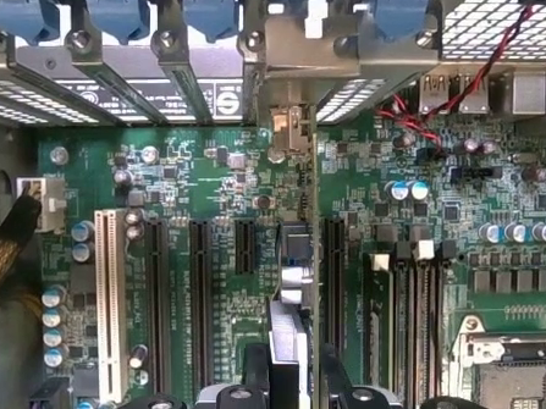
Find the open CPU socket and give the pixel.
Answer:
[524,382]

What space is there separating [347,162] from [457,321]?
0.093 meters

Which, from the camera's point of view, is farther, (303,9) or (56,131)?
(56,131)

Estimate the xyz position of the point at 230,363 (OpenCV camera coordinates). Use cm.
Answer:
(-2.0, 7.5, 22.6)

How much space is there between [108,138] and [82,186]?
0.082 feet

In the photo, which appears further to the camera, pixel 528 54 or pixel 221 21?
pixel 528 54

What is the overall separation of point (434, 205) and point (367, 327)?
6.6cm

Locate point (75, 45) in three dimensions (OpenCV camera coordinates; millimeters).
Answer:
(-46, -37, 110)

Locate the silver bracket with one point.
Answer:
(286, 98)

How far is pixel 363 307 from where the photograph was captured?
22.9cm

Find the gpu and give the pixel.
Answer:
(286, 341)

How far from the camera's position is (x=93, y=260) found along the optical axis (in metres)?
0.218

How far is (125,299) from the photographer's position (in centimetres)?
22.1

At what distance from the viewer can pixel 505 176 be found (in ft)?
0.761

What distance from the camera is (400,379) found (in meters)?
0.230

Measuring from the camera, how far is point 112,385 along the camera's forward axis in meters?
0.210

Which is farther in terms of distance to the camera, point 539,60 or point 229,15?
point 539,60

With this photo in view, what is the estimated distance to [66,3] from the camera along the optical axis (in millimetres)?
107

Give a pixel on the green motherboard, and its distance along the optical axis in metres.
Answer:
(208, 181), 0.223 metres

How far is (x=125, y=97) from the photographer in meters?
0.157

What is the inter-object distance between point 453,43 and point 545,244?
0.121 m
